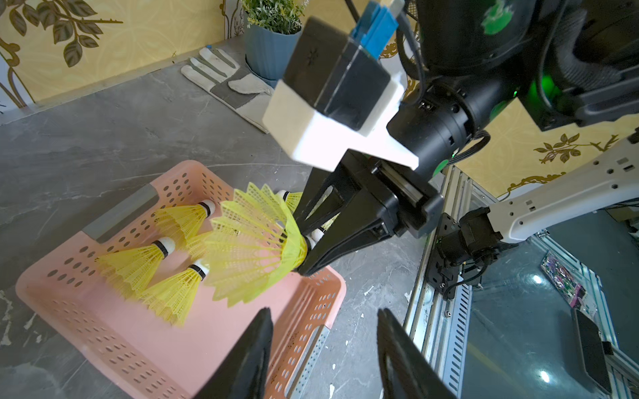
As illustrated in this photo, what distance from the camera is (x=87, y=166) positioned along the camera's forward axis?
13.91 inches

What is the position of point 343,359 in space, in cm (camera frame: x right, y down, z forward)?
(3.8, 23.6, 36.0)

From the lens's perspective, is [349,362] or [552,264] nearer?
[349,362]

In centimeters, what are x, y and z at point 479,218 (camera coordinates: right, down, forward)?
(30.5, 3.3, 42.5)

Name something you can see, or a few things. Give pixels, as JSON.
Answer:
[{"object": "skirt", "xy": [251, 252]}]

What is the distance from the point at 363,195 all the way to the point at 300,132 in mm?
75

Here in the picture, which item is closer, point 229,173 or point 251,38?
point 229,173

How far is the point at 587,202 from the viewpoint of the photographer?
30.1 centimetres

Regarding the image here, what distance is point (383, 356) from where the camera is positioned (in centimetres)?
8.7

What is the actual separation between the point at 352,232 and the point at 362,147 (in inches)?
2.34

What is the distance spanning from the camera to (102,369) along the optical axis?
0.693 ft

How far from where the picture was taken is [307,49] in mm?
90

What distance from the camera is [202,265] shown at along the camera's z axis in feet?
1.071

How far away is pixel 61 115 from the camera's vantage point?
0.375 m

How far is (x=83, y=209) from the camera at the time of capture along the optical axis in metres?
0.327

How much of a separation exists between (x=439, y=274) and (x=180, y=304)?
0.479 meters

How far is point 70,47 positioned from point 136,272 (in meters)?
0.394

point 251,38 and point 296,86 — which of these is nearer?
point 296,86
